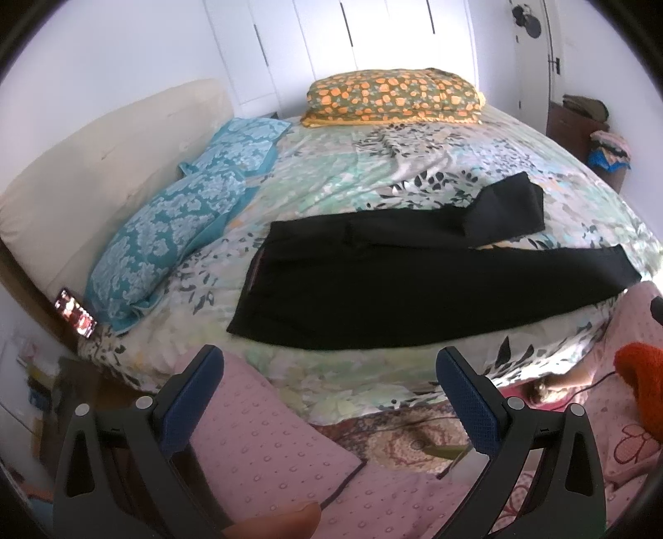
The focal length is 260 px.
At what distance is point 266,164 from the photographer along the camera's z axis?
3.311 feet

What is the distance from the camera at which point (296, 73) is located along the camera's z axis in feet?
5.974

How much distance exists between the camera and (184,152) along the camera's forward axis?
96.9cm

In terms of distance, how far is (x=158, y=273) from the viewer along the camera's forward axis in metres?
0.567

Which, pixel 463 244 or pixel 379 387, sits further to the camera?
pixel 463 244

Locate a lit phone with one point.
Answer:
(76, 312)

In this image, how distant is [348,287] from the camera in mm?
453

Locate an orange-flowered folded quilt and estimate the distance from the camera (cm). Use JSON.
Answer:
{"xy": [393, 99], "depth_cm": 100.2}

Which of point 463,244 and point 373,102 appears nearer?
point 463,244

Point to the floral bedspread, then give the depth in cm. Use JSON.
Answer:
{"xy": [352, 173], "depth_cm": 80.2}

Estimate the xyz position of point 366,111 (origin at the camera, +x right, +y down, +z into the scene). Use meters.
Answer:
(0.193, -0.813, 1.080)

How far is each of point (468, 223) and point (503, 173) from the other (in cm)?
39.2

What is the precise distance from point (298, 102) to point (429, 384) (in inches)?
99.99

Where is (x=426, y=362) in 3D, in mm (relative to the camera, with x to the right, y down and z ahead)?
(145, 131, 339)

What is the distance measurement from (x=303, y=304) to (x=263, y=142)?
0.985 meters

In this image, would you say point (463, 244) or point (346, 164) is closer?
point (463, 244)

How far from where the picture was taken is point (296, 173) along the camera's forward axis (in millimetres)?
889

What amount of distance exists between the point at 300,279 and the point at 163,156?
872mm

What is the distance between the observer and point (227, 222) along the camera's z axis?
750 millimetres

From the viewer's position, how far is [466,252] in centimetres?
44.8
